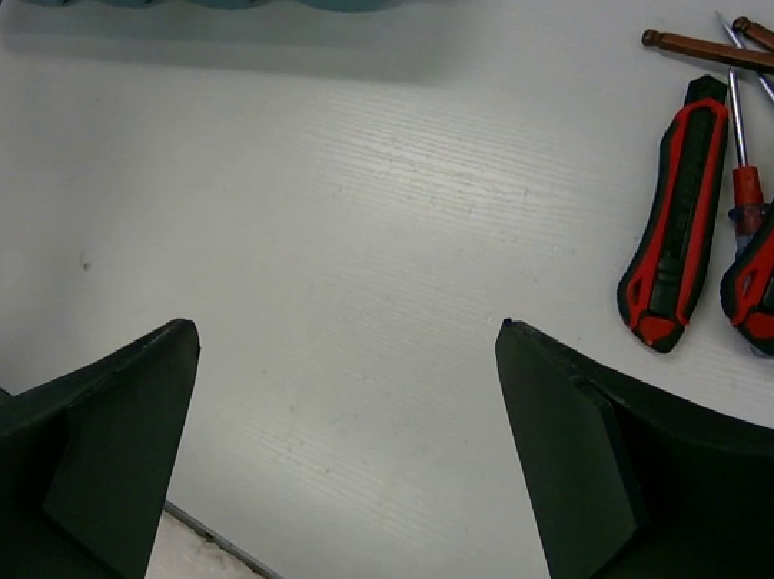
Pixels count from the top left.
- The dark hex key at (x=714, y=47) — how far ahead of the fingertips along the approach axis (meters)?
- 0.223 m.
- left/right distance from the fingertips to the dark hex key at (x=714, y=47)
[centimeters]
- Right: 21.4 cm.
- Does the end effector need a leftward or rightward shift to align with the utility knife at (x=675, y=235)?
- Right.
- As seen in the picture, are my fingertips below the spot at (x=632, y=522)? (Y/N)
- N.
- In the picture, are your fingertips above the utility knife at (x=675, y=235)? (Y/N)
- N.
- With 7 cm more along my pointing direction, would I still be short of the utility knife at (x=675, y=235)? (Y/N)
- Y.
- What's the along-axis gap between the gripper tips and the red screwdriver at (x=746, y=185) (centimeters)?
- 14.6 cm.
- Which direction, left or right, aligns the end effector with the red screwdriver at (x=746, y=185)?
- Right.
